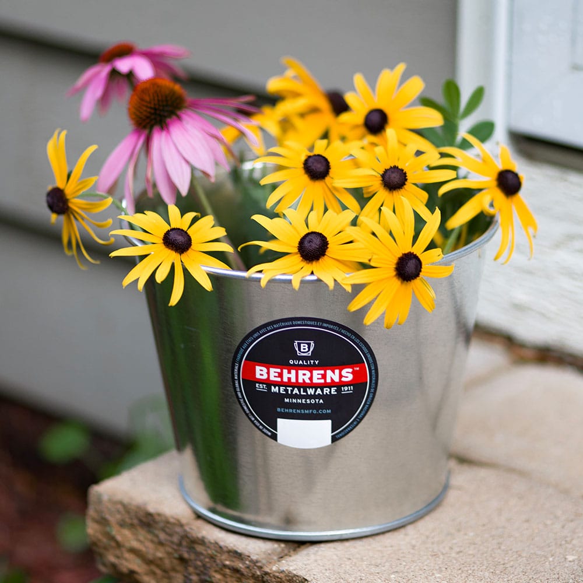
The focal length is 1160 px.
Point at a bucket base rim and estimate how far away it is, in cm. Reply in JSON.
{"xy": [311, 534], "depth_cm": 66.4}
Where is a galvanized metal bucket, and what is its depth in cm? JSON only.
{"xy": [302, 423], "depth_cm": 62.6}
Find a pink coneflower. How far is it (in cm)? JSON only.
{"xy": [172, 139], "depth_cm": 64.0}
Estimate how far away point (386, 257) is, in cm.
57.0
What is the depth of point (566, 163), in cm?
82.8
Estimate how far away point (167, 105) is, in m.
0.644
